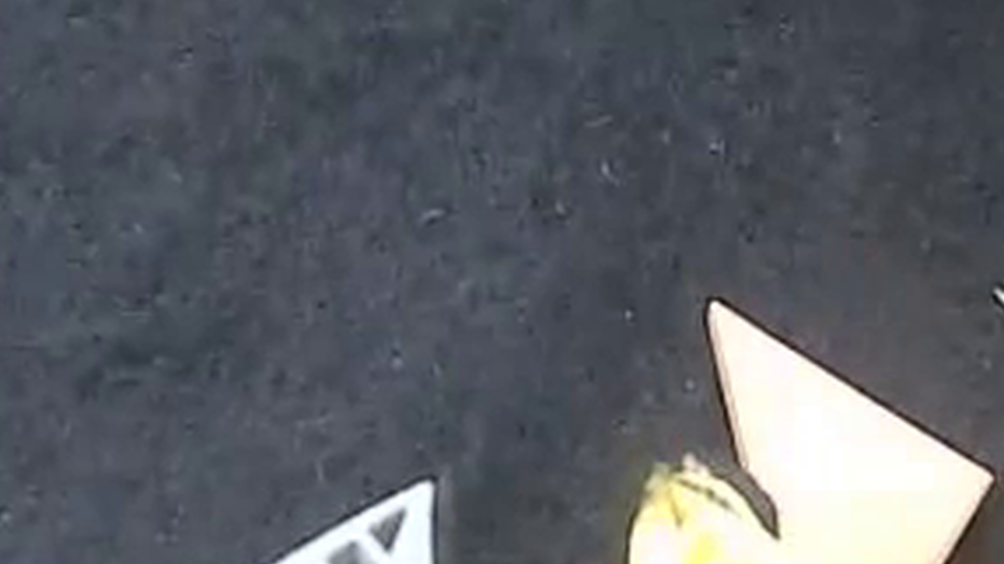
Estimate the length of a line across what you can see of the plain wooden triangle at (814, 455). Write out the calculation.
Physical size: about 1.6 cm
Opposite edges: (777, 515), (855, 390)
Size in pixels = sqrt((855 - 777)^2 + (515 - 390)^2) = 147 px
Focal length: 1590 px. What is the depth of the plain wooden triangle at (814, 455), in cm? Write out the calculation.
Depth = focal length * physical size / size in pixels = 1590 * 1.6 / 147 = 17.3 cm
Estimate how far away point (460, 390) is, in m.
0.177
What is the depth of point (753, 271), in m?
0.183
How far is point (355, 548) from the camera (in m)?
0.119
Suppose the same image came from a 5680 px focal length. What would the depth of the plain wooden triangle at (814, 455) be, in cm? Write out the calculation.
Depth = focal length * physical size / size in pixels = 5680 * 1.6 / 147 = 61.8 cm
